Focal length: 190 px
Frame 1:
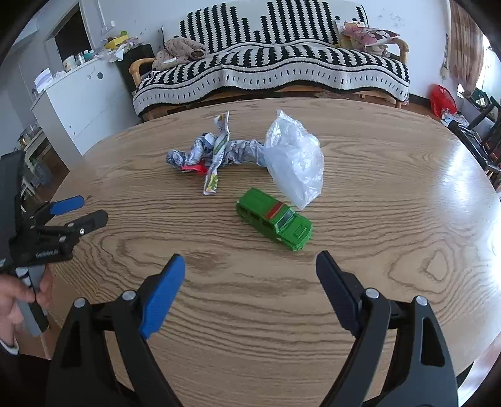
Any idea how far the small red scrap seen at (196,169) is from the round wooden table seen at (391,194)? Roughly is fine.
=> 253 mm
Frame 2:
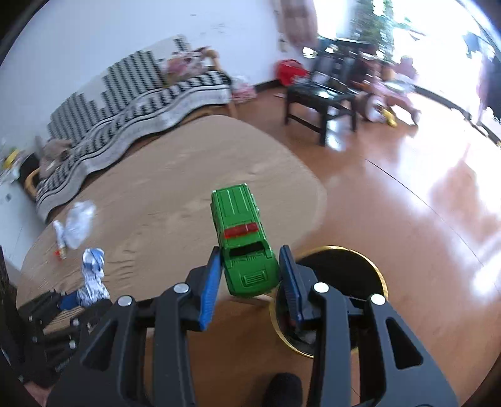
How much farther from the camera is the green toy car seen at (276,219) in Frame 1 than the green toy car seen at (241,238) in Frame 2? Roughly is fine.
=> 57 mm
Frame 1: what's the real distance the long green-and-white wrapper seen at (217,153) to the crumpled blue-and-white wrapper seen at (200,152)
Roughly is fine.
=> 29 mm
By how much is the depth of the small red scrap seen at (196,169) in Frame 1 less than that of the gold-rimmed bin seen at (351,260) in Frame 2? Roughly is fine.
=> 151 mm
